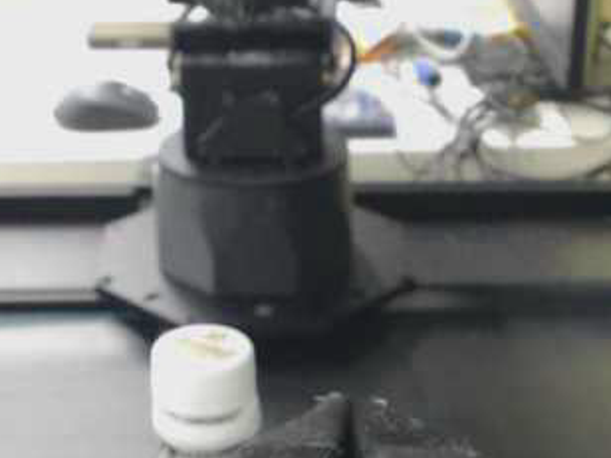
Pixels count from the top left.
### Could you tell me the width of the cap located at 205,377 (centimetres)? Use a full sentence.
A grasp on the cap located at 205,377 requires a jaw opening of about 3.2 centimetres.

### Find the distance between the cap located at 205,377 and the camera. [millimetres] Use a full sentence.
The depth of the cap located at 205,377 is 378 millimetres.

